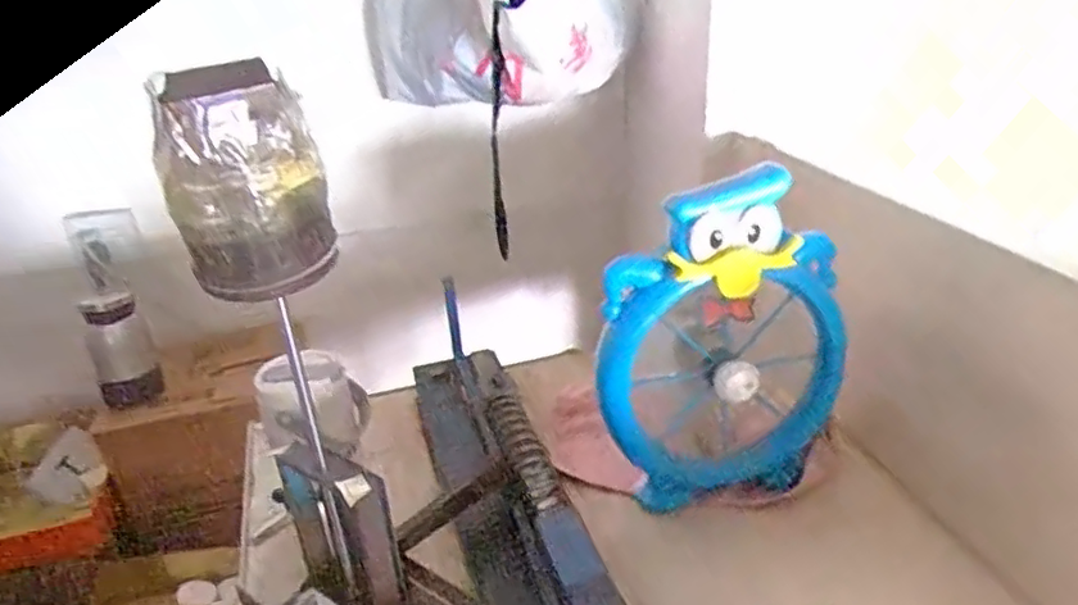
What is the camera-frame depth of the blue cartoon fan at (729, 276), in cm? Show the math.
Edge pixels: (765, 162), (767, 492)
Actual span parallel to the image plane ≈ 30.5 cm
Apparent span = sqrt((767 - 765)^2 + (492 - 162)^2) = 330 px
Focal length ≈ 770 px
Depth = focal length * actual span / apparent span = 770 * 30.5 / 330 = 71.2 cm
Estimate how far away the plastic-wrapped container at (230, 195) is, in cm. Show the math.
Edge pixels: (205, 66), (275, 299)
Actual span parallel to the image plane ≈ 9.9 cm
Apparent span = sqrt((275 - 205)^2 + (299 - 66)^2) = 243 px
Depth = focal length * actual span / apparent span = 770 * 9.9 / 243 = 31.4 cm
